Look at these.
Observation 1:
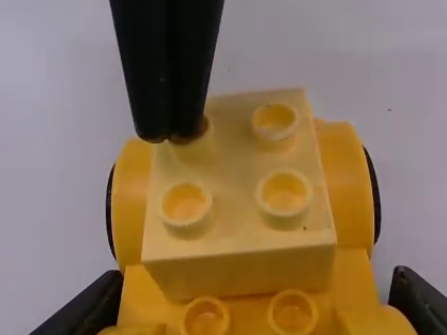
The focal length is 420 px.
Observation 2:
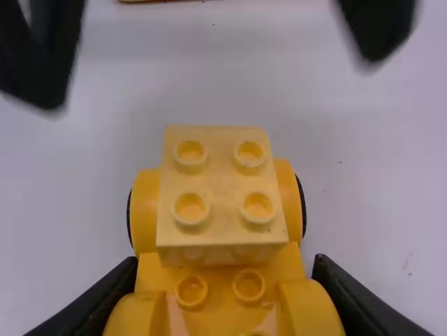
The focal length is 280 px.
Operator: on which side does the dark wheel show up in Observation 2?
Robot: left
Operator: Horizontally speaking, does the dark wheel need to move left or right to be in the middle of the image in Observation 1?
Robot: left
